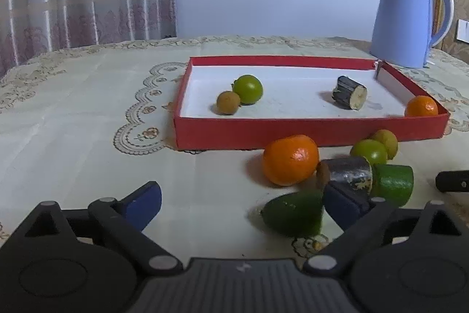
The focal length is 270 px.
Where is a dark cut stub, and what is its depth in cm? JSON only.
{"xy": [349, 172], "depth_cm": 17.9}
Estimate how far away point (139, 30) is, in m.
1.18
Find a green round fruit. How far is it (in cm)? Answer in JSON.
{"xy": [368, 151], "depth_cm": 20.8}
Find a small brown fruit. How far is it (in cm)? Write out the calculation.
Pixel: (227, 103)
Endpoints: (216, 103), (240, 103)
Size in pixels = 240 - 216 = 24 px
True size ≈ 2.6 cm
Depth = focal length * true size / size in pixels = 270 * 2.6 / 24 = 29.2 cm
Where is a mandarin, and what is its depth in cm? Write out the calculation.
Pixel: (290, 159)
Endpoints: (261, 168), (318, 154)
Size in pixels = sqrt((318 - 261)^2 + (168 - 154)^2) = 59 px
True size ≈ 4.4 cm
Depth = focal length * true size / size in pixels = 270 * 4.4 / 59 = 20.1 cm
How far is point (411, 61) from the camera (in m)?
0.55
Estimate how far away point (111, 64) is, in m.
0.48
